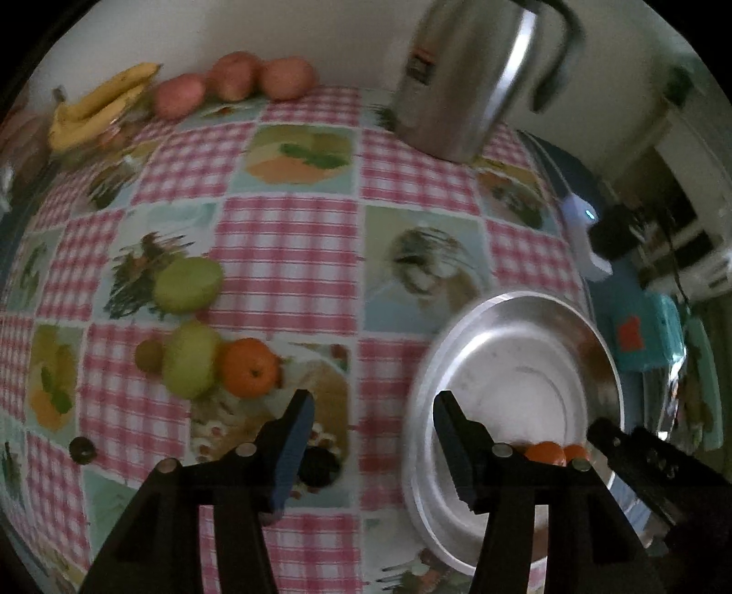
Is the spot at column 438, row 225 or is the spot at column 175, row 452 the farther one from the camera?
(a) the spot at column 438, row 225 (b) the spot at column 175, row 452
a
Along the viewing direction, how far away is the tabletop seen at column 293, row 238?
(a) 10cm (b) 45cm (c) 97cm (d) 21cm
d
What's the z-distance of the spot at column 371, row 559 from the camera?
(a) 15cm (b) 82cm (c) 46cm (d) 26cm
a
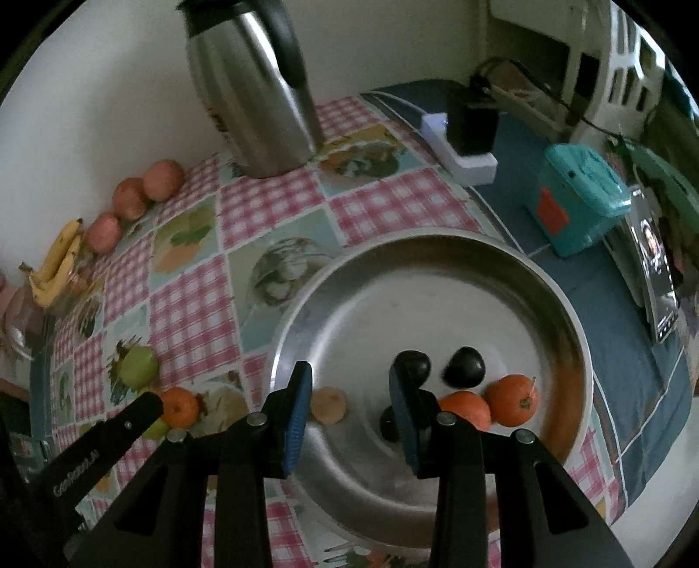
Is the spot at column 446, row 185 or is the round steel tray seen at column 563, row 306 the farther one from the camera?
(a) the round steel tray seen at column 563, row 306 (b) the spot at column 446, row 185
b
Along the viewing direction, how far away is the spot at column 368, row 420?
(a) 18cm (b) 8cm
a
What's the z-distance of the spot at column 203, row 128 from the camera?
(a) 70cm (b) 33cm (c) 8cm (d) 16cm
b
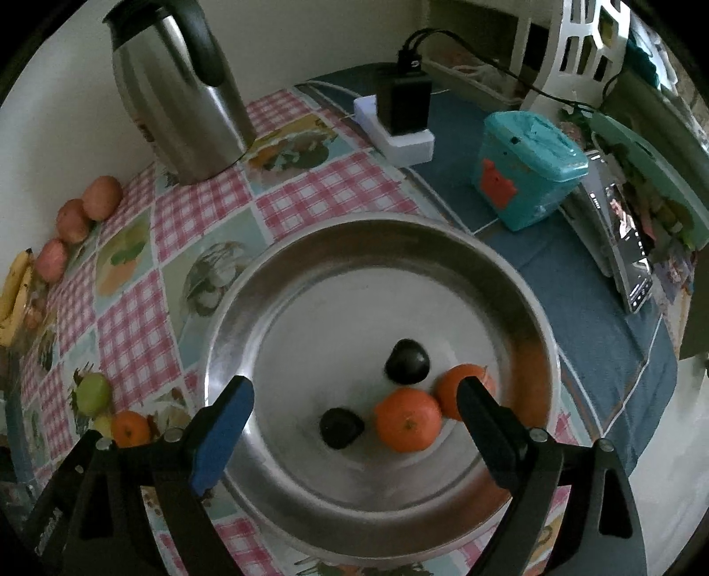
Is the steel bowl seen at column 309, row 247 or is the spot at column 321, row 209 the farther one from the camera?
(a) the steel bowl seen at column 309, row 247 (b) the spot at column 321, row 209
b
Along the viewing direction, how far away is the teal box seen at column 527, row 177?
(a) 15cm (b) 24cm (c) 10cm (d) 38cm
a
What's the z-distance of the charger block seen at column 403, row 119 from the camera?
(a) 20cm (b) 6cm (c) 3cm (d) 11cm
a
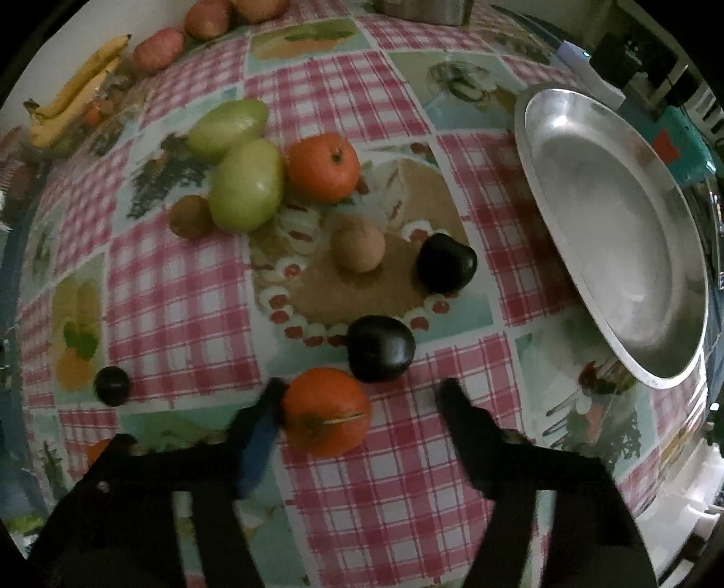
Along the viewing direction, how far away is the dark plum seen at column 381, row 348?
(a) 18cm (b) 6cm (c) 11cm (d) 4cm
c
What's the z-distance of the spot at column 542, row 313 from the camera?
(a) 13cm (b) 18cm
a
